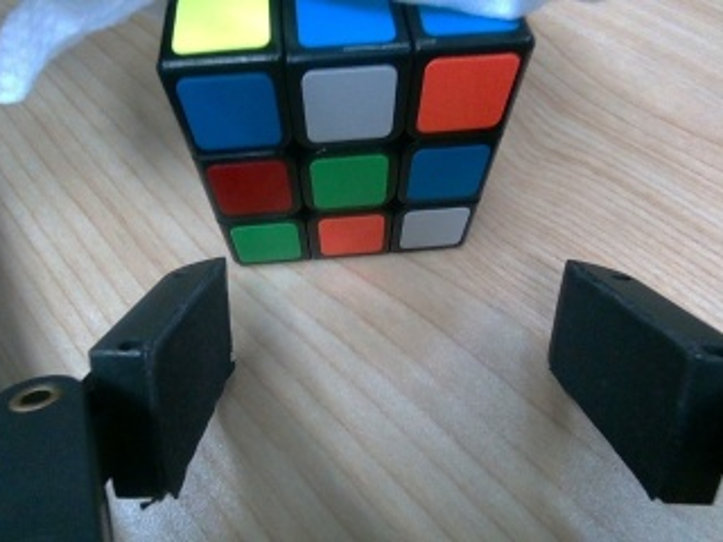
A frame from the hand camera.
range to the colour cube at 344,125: 3 inches.
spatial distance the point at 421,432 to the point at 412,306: 1 inch.
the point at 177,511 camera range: 4 inches.
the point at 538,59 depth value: 6 inches.
